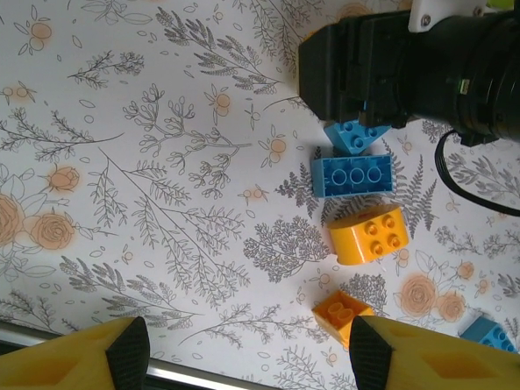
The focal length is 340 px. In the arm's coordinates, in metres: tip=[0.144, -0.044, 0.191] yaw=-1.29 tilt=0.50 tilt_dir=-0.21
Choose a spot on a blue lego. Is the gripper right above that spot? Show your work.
Blue lego: at (339, 176)
Going straight down, the gripper lands at: (189, 247)
Gap right in the image ≈ 0.121 m
Gap up in the image ≈ 0.056 m
Image right, in the arm's axes = (cos(yaw), sin(yaw)) = (cos(-1.29), sin(-1.29)) = (0.277, -0.961)
Image up, in the arm's axes = (-sin(yaw), cos(yaw)) = (0.961, 0.277)
Move = gap right × image right + gap up × image up = 0.121 × (0.277, -0.961) + 0.056 × (0.961, 0.277) = (0.087, -0.101) m
Goal = tip + move = (0.144, -0.044) + (0.087, -0.101) = (0.231, -0.145) m
Length of the move = √(0.087² + (-0.101)²) = 0.133 m
Lined up (within 0.02 m)? 0.133 ≥ 0.02, so no
